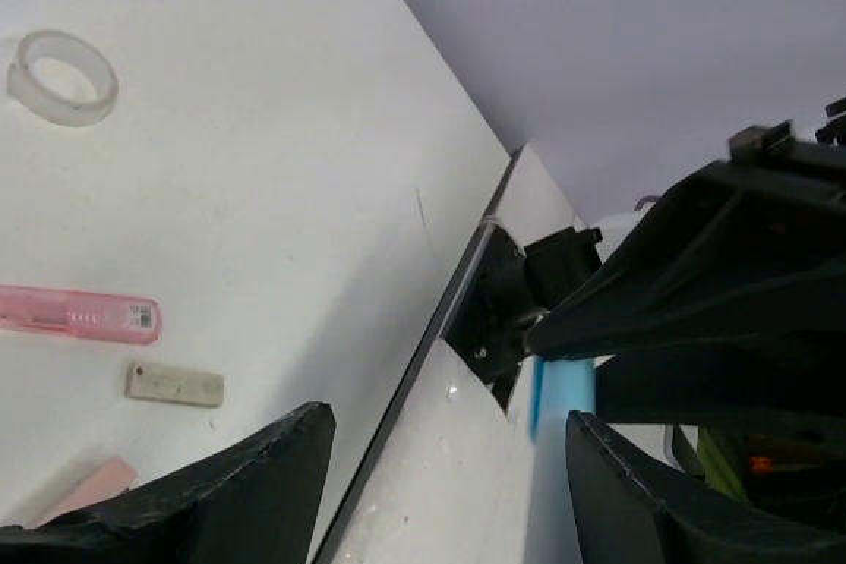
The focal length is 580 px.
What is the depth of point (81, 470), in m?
0.299
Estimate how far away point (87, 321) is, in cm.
31.1
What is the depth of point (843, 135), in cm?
41.1
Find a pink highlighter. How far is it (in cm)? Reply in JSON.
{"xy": [90, 315], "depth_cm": 31.2}
